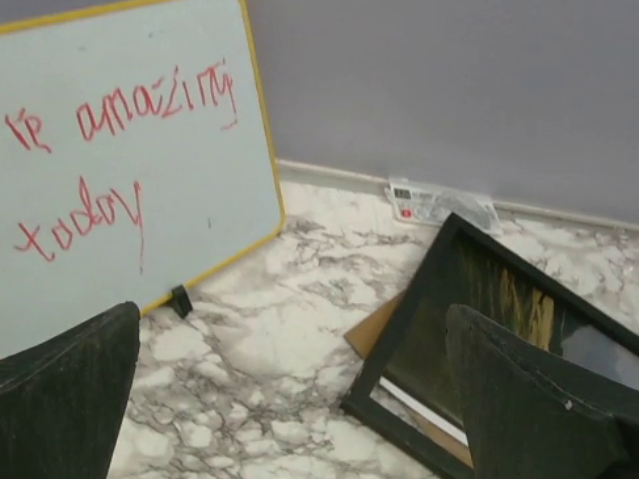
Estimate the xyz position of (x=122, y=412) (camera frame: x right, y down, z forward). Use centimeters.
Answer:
(-5.3, 4.7, 13.7)

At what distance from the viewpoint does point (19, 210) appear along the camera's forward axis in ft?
1.343

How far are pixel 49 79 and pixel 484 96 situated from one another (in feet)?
1.622

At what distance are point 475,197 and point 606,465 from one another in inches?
30.36

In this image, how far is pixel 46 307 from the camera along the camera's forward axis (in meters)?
0.446

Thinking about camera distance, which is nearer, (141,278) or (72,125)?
(72,125)

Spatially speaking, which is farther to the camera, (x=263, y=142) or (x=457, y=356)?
(x=263, y=142)

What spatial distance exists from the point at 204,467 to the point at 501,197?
0.602 m

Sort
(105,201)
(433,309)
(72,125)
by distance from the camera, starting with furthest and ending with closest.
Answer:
(433,309) > (105,201) > (72,125)

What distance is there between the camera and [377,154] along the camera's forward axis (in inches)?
28.78

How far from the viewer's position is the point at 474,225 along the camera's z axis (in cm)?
76.9

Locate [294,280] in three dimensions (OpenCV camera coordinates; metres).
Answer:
(-0.030, 0.050, 0.625)

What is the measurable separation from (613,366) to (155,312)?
603 millimetres

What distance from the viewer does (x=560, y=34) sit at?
1.914 feet

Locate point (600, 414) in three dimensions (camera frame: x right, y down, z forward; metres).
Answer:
(0.040, 0.025, 0.072)

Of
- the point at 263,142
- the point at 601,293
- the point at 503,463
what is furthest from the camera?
the point at 601,293

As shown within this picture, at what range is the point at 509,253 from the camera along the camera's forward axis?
0.732 metres

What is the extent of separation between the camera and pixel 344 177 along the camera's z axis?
748 millimetres

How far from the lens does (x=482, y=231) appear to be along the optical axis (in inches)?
28.83

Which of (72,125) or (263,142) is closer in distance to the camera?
(72,125)

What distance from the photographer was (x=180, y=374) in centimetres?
52.0

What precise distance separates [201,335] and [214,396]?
2.71 inches

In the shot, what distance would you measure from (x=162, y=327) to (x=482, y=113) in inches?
18.87
